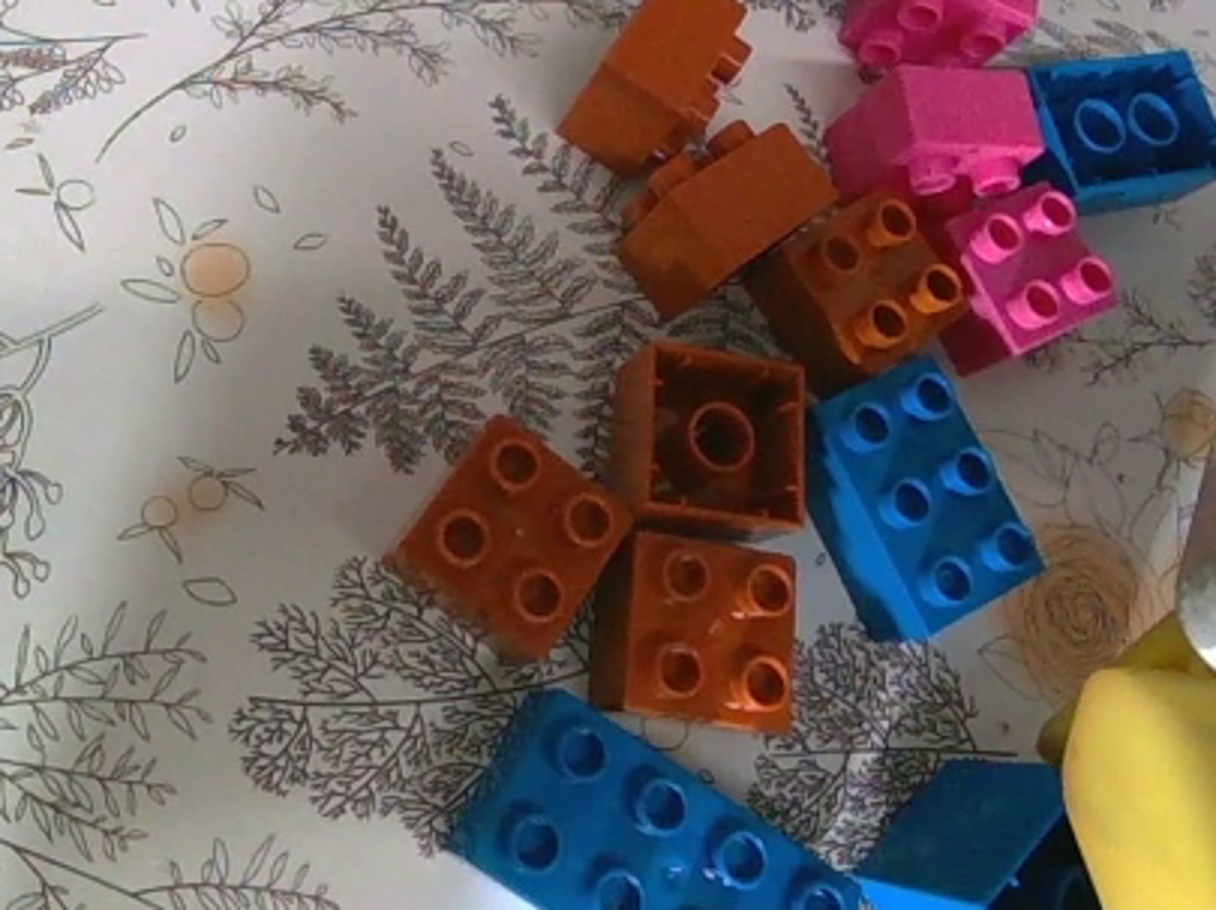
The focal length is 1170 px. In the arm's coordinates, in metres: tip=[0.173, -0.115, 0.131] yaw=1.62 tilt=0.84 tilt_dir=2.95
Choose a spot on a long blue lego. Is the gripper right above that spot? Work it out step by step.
Long blue lego: at (668, 884)
Going straight down, the gripper lands at: (303, 749)
Error right in the picture ≈ 0.059 m
Error up in the picture ≈ -0.022 m
Picture right, in the arm's axes = (cos(yaw), sin(yaw)) = (cos(1.62), sin(1.62)) = (-0.049, 0.999)
Picture up, in the arm's axes = (-sin(yaw), cos(yaw)) = (-0.999, -0.049)
Move = error right × picture right + error up × picture up = 0.059 × (-0.049, 0.999) + (-0.022) × (-0.999, -0.049) = (0.019, 0.060) m
New position = tip + move = (0.173, -0.115) + (0.019, 0.060) = (0.192, -0.055) m
Distance to move = √(0.019² + 0.060²) = 0.063 m
Lined up (within 0.02 m)? 0.063 ≥ 0.02, so no
